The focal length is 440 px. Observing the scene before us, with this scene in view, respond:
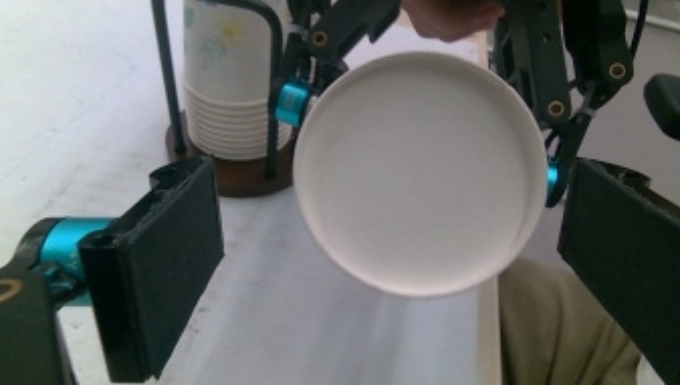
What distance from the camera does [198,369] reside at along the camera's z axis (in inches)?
8.26

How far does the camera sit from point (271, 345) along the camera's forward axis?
222 millimetres

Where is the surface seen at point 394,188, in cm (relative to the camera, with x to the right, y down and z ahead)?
(1.4, -0.1, 11.3)

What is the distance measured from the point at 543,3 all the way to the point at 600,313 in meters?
0.306

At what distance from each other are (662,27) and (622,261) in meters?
3.116

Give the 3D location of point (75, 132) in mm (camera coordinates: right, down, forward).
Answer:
(-190, -44, 317)

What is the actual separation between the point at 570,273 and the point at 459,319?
0.659 ft

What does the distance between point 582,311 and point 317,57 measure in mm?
323

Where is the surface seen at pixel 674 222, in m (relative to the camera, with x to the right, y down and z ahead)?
(0.052, 0.005, 0.066)

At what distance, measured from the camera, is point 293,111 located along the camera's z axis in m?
0.151

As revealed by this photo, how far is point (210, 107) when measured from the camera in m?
0.268

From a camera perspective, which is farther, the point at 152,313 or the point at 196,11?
the point at 196,11

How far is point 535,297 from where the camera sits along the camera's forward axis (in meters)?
0.355

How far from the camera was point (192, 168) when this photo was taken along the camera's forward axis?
93 mm

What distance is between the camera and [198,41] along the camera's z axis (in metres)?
0.244

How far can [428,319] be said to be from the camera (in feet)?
0.791

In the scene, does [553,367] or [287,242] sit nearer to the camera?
[287,242]

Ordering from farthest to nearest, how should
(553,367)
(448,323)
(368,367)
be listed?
1. (553,367)
2. (448,323)
3. (368,367)

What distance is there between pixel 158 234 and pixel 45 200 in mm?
247

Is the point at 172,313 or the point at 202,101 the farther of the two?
the point at 202,101

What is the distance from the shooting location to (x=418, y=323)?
239 millimetres

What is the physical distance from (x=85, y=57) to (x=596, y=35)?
0.403 m

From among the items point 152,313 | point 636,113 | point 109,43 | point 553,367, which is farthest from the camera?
point 636,113
